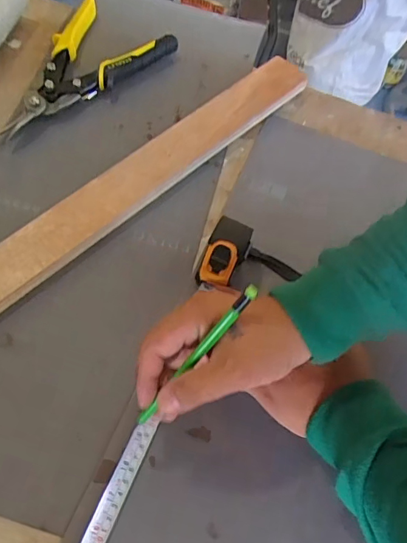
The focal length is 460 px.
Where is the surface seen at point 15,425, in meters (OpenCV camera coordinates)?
(-0.163, 0.133, 0.381)

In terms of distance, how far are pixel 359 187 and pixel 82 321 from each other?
339mm

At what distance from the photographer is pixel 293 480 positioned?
382 millimetres

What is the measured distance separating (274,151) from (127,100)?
0.183 metres

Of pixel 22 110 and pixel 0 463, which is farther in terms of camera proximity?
pixel 22 110

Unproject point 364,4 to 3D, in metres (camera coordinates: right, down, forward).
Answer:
(0.464, -0.772, 1.413)

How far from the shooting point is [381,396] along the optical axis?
0.355 metres

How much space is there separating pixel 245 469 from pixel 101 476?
0.396ft

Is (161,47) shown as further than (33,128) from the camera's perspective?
Yes

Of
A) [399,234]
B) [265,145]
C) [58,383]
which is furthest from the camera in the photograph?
[265,145]

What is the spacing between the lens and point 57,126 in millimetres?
527

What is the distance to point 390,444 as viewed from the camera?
0.323 m

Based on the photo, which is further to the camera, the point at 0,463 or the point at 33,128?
the point at 33,128

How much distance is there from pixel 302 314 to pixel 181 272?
17.3cm

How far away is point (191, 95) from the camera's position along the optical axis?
0.577 meters

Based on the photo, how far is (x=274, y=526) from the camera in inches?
14.68

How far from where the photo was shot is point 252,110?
1.839ft

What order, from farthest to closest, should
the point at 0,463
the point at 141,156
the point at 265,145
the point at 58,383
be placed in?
the point at 265,145, the point at 141,156, the point at 58,383, the point at 0,463

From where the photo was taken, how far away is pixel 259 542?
1.203 feet

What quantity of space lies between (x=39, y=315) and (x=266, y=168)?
0.984ft

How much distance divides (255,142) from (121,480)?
0.393 meters

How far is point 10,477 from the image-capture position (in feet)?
1.186

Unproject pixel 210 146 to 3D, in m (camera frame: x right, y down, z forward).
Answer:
(0.007, -0.143, 0.538)
